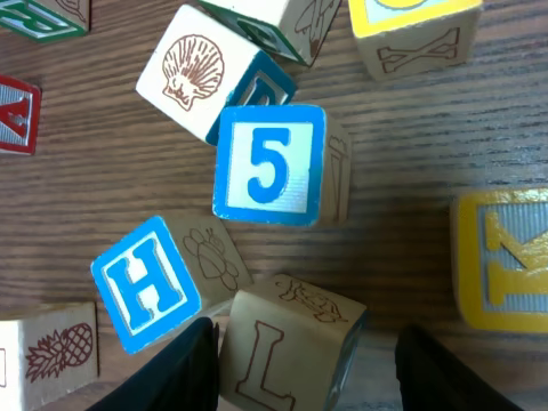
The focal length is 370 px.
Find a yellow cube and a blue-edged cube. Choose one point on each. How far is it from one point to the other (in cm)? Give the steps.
Yellow cube: at (538, 235), depth ≈ 7.6 cm
Blue-edged cube: at (283, 148), depth ≈ 9.2 cm
Difference in the image plane ≈ 5.7 cm
Depth difference = 9.2 − 7.6 = 1.6 cm
Distance = √(difference in the image plane² + depth difference²) = √(5.7² + 1.6²) = 5.9 cm
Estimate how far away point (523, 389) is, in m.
0.101
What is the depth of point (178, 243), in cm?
10.2
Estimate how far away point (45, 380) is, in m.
0.124
